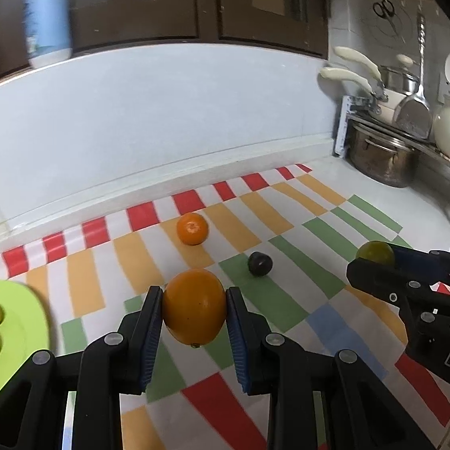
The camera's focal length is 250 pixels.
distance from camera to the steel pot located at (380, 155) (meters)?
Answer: approx. 0.410 meters
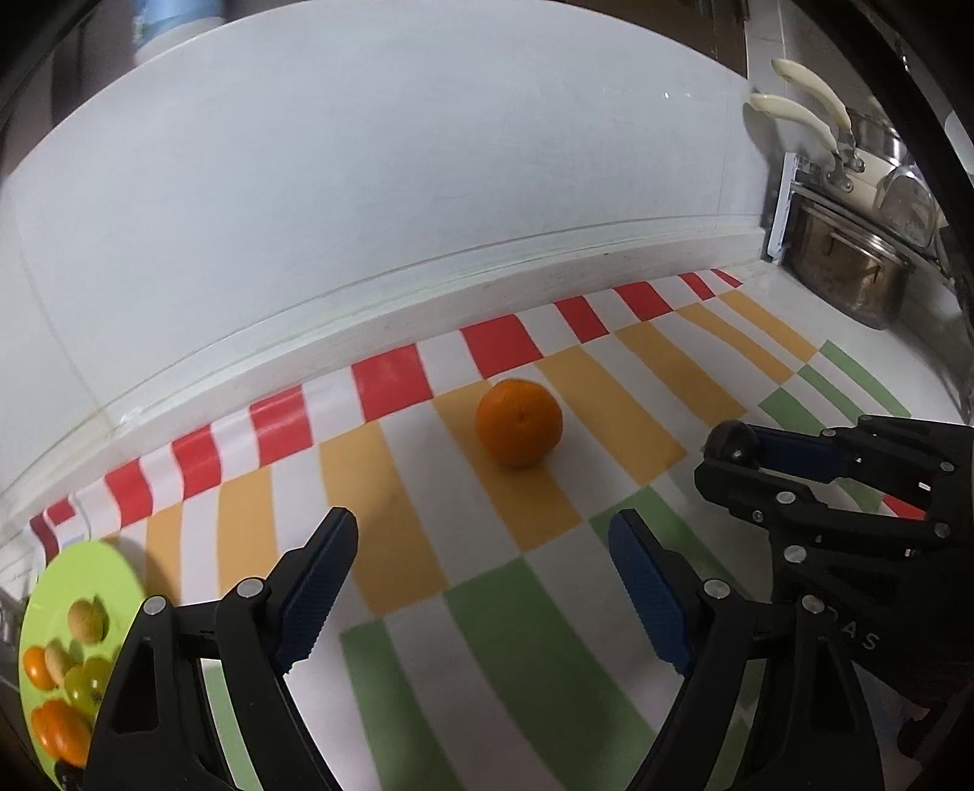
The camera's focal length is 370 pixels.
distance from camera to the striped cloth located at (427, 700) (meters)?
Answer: approx. 0.106 meters
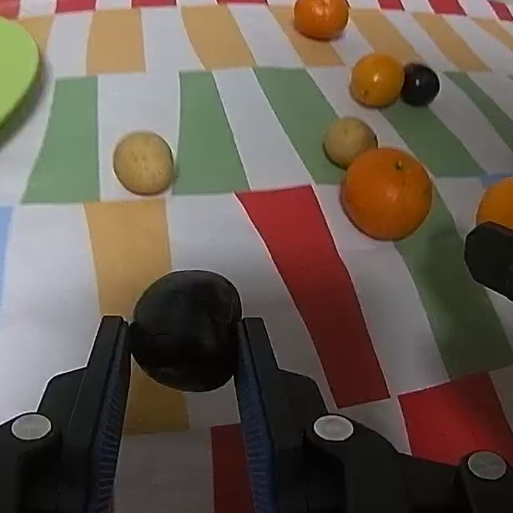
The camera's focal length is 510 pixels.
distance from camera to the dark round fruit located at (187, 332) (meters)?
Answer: approx. 0.111 meters
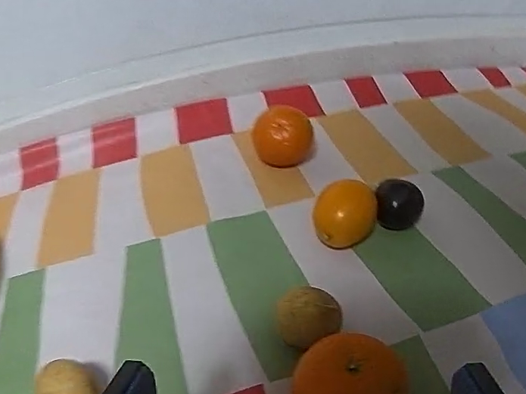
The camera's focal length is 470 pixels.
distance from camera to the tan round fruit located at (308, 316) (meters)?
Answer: approx. 0.180 meters
